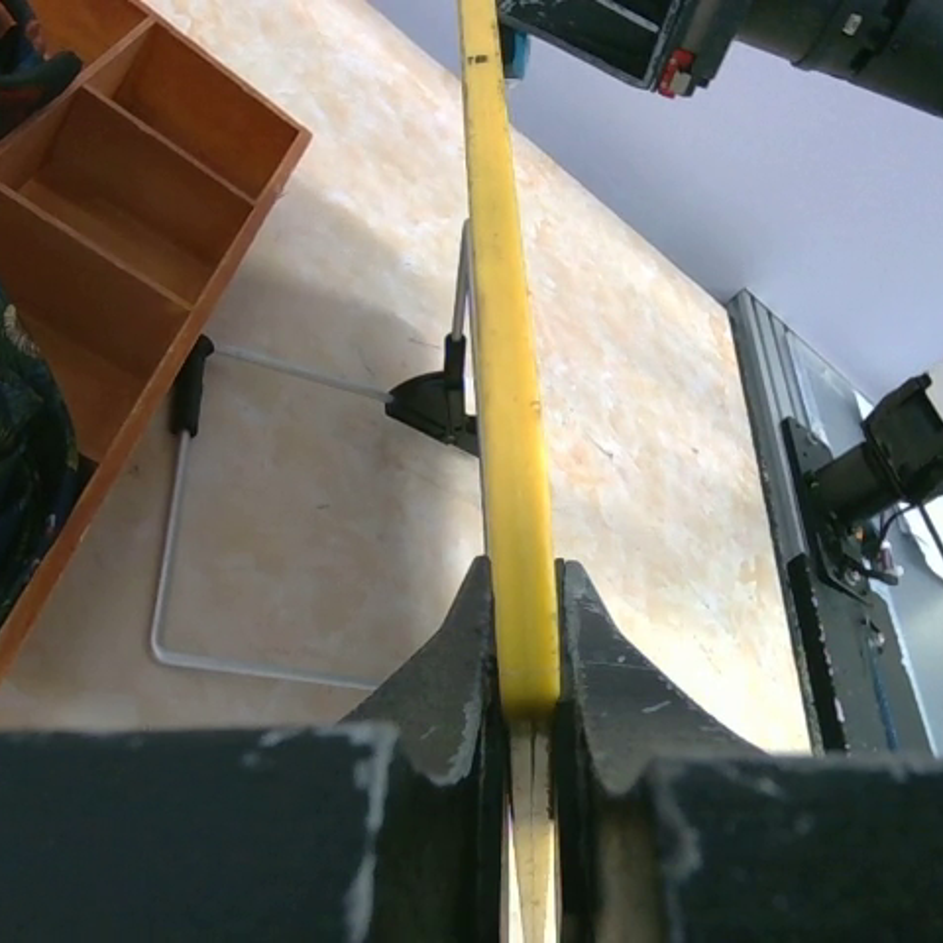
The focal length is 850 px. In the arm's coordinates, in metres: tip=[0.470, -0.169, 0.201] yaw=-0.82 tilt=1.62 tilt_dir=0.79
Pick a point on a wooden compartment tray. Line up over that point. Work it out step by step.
Wooden compartment tray: pixel (118, 201)
Spot straight below the gripper: (182, 866)
Gap right in the picture: about -0.111 m
Gap up in the picture: about 0.251 m
Picture right, in the arm's axes = (cos(yaw), sin(yaw)) = (cos(-0.82), sin(-0.82)) = (0.682, -0.731)
Picture up, in the arm's axes = (-sin(yaw), cos(yaw)) = (0.731, 0.682)
Move = gap right * picture right + gap up * picture up = -0.111 * (0.682, -0.731) + 0.251 * (0.731, 0.682) = (0.108, 0.252) m
New position = tip + move = (0.470, -0.169) + (0.108, 0.252) = (0.578, 0.083) m
Length of the move = sqrt(0.108^2 + 0.252^2) = 0.274 m
Lined up before moving (within 0.02 m)? 0.274 >= 0.02, so no
